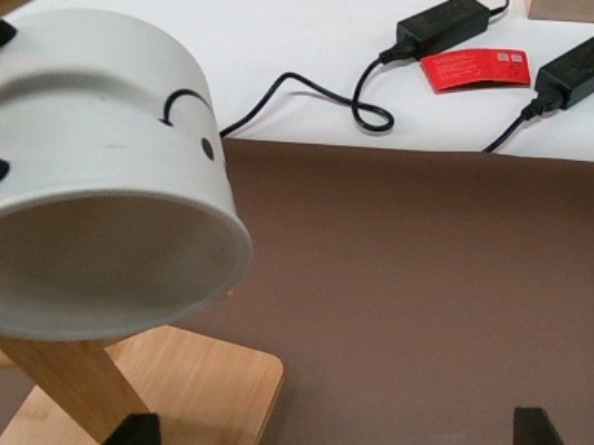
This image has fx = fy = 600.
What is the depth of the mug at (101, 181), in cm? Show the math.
Actual size ≈ 12.0 cm
Edges: (72, 339), (132, 17)
Apparent size = √((132 - 72)² + (339 - 17)²) = 328 px
Distance from the camera = focal length · actual size / apparent size = 600 · 12.0 / 328 = 22.0 cm
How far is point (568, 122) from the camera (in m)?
0.621
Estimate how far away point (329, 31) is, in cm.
71.8
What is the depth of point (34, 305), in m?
0.214
